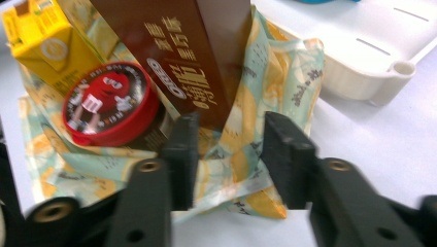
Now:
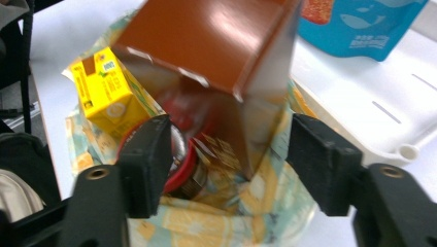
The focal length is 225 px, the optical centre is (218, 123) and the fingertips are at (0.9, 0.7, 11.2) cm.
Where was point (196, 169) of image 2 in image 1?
[162, 120]
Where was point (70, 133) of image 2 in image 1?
[25, 113]
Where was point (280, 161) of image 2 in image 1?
[256, 78]
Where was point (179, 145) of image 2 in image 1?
[135, 84]
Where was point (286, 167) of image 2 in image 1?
[264, 91]
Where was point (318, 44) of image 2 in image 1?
out of view
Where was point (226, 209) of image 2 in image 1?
[203, 159]
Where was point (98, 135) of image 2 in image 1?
[38, 87]
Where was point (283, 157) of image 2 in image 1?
[258, 74]
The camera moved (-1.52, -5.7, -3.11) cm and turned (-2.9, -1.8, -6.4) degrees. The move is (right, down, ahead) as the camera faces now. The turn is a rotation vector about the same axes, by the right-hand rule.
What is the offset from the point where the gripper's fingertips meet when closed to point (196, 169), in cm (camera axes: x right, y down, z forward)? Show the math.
In image 1: (162, 120)
Lens distortion: small
With the camera's turn undone = (162, 120) rotated by (2.9, 1.8, 6.4) degrees = (171, 103)
Parallax in y = 103 - 169 = -66 px
Pixels from centre = 103 - 123 = -20 px
Depth = (focal length * move down - pixels from centre * move ahead) / parallax = (225 * (-5.7) - (-20) * (-3.11)) / (-66) = (-1282.5 - 62.2) / (-66) = -1344.7 / (-66) = 20.4 cm
Right of the camera = (x - centre x) * depth / focal length = (196 - 218) * 20.4 / 225 = -2.0 cm
Down from the camera = (y - centre y) * depth / focal length = (169 - 123) * 20.4 / 225 = 4.2 cm
Offset = (right, down, depth) - fingertips = (-2.0, 4.2, 20.4) - (0.9, 0.7, 11.2) = (-2.9, 3.5, 9.2) cm
If I closed now, would that point be between the fingertips? no
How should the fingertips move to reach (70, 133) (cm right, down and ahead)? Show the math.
In image 1: (25, 113)
Lens distortion: small
With the camera's turn undone = (25, 113) rotated by (2.9, 1.8, 6.4) degrees = (39, 81)
Parallax in y = 81 - 133 = -52 px
Pixels from centre = 81 - 123 = -42 px
Depth = (focal length * move down - pixels from centre * move ahead) / parallax = (225 * (-5.7) - (-42) * (-3.11)) / (-52) = (-1282.5 - 130.62) / (-52) = -1413.12 / (-52) = 27.2 cm
Right of the camera = (x - centre x) * depth / focal length = (70 - 218) * 27.2 / 225 = -17.9 cm
Down from the camera = (y - centre y) * depth / focal length = (133 - 123) * 27.2 / 225 = 1.2 cm
Offset = (right, down, depth) - fingertips = (-17.9, 1.2, 27.2) - (0.9, 0.7, 11.2) = (-18.8, 0.5, 16.0) cm
If I closed now, would that point be between the fingertips? no
